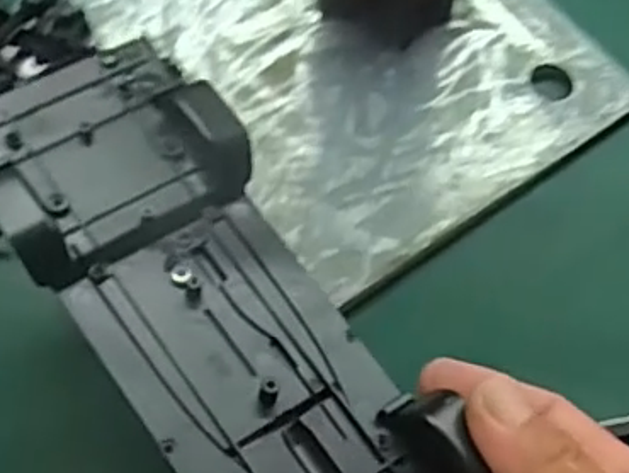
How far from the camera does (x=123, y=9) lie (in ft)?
1.360

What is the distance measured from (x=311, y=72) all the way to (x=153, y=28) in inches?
2.75

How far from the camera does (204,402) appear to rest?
0.268 meters

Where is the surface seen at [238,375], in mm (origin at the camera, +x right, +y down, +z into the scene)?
(-22, 40, 274)

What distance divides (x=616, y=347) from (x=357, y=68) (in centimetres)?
15.1

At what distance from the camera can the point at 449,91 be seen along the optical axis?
39.2cm

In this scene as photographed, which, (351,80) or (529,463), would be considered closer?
(529,463)

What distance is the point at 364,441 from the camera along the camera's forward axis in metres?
0.271

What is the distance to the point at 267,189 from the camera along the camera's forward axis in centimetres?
37.0

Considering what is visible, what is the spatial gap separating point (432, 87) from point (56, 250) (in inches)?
7.12

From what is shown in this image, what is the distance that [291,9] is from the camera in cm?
41.3

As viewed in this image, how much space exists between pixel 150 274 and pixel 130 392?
0.129ft

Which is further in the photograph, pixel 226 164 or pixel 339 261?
pixel 339 261

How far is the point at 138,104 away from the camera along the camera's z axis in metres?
0.313

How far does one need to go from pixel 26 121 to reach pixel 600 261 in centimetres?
21.4

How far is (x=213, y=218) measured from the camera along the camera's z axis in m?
0.300

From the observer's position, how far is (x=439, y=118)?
387 millimetres

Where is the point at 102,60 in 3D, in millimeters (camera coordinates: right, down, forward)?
(-70, -58, 323)

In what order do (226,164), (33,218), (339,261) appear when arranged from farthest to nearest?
(339,261), (226,164), (33,218)

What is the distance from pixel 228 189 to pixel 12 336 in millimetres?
127

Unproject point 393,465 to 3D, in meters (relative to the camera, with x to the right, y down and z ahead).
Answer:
(0.022, 0.064, 0.267)

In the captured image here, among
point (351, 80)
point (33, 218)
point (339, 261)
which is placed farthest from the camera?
point (351, 80)

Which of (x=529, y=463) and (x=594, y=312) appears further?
(x=594, y=312)
